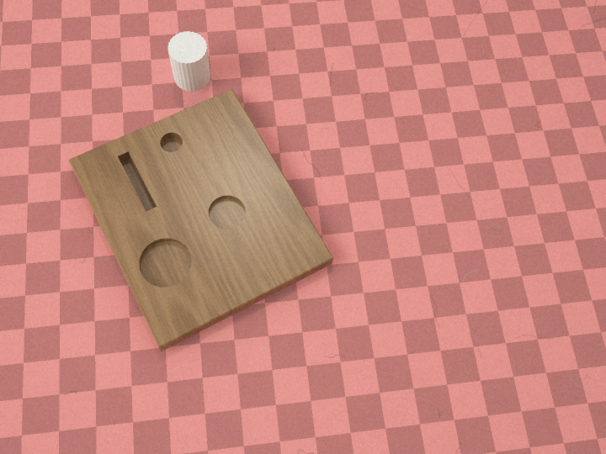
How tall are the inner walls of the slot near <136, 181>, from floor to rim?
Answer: 0.6 centimeters.
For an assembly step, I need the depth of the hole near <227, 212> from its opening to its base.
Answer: 0.3 centimeters.
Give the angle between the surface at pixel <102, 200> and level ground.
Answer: 0 degrees.
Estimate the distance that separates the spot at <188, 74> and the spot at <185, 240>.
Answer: 8.4 centimeters.
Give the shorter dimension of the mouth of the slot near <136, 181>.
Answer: 0.5 centimeters.
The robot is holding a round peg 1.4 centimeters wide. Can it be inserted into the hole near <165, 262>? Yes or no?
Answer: Yes.
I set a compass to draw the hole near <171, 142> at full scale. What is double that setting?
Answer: 1.1 centimeters.
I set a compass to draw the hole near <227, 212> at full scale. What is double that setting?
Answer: 1.7 centimeters.
